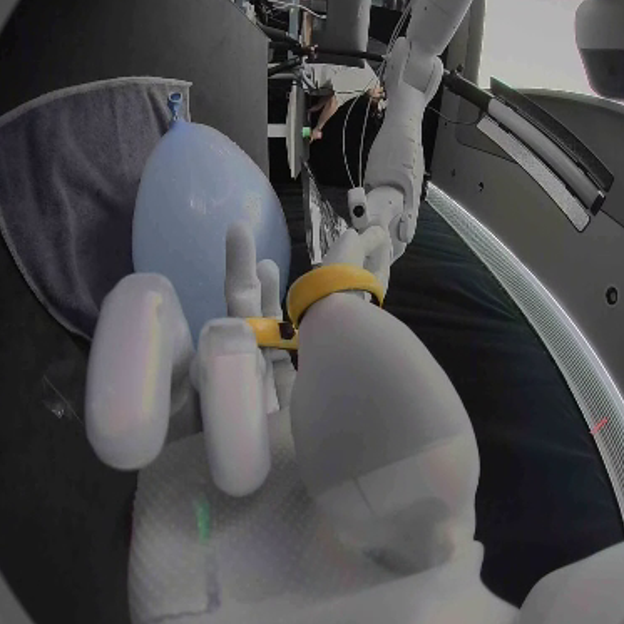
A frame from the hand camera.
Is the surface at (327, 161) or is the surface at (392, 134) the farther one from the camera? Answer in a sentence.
It's the surface at (327, 161).

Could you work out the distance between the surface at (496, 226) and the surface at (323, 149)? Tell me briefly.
Around 2.04 metres, point to point.

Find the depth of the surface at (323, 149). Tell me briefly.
2.48 metres from the camera.

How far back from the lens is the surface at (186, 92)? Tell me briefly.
0.24 metres or so.

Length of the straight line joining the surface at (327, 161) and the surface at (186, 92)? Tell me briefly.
Straight line: 2.66 metres.

